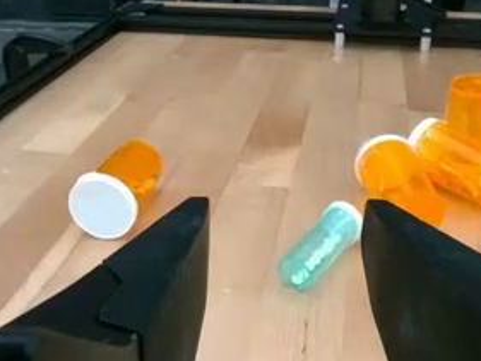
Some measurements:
### If the arm reached for the image centre instead of the white cap located at (101, 199), which way would it need to shift to reach the white cap located at (101, 199), right or left?
Left.

### If the white cap located at (101, 199)'s image x-coordinate (increasing rightward) were mistakenly reported using the orange bottle located at (469, 170)'s, would the value be too large or too small?
Too large.

### Which way would a fan aimed from the pale teal bottle located at (332, 235) at the orange bottle located at (469, 170) push the air, left or right as seen by the camera?
Right.

### Splitting the photo down the middle, which half would be safe to throw away if the pale teal bottle located at (332, 235) is needed, right or left?
Left.

